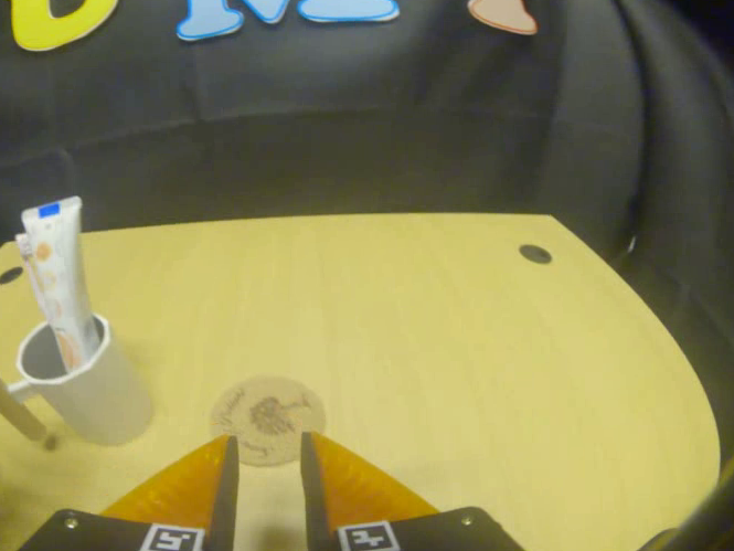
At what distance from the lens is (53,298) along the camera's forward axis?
149 millimetres

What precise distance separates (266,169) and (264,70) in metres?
0.196

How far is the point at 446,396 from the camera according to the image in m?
0.288

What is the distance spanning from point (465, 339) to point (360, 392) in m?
0.132

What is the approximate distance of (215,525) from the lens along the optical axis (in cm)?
6.8

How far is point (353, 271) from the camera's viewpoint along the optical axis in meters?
0.450

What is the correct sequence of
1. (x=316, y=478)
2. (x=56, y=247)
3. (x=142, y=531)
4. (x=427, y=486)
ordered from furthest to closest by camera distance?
(x=427, y=486) > (x=56, y=247) > (x=316, y=478) > (x=142, y=531)

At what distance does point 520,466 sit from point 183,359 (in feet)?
1.051

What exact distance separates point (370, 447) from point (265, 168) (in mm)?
503

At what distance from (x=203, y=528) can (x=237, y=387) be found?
217 millimetres

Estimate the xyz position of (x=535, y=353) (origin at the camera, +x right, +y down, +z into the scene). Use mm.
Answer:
(185, 89, 339)

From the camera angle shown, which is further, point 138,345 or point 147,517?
point 138,345

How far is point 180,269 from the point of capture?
423 millimetres

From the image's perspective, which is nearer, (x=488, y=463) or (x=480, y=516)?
(x=480, y=516)

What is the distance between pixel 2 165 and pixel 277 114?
24.62 inches

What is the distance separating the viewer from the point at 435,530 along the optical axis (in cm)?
7.0

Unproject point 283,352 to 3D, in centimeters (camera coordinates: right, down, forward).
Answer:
(-7.6, 8.3, 31.7)

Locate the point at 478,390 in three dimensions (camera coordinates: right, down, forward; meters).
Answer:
(0.107, 0.113, 0.296)

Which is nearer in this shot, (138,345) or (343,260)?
(138,345)

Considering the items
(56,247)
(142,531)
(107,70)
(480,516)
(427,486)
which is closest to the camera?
(142,531)

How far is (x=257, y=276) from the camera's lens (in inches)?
16.70

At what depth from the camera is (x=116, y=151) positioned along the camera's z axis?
0.482 m

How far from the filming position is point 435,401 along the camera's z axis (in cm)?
28.3
